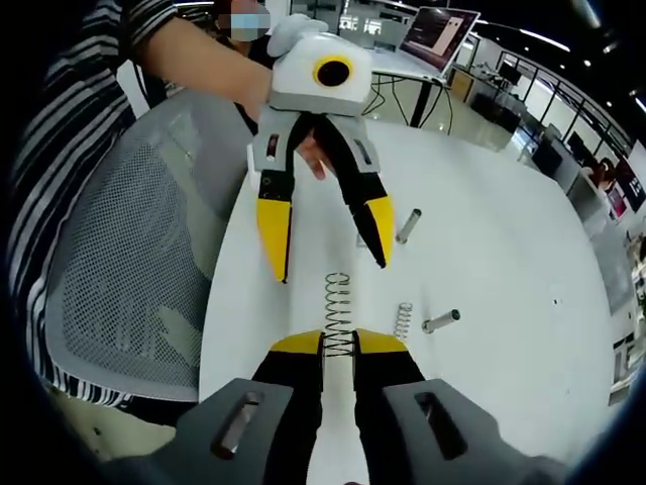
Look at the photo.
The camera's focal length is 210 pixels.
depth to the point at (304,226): 0.274 m.
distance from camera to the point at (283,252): 0.120 m.
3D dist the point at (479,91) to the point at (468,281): 5.264 m.
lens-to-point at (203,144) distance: 0.261 m.
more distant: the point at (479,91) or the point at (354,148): The point at (479,91).
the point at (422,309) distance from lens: 0.222 m.
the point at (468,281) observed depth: 0.245 m.
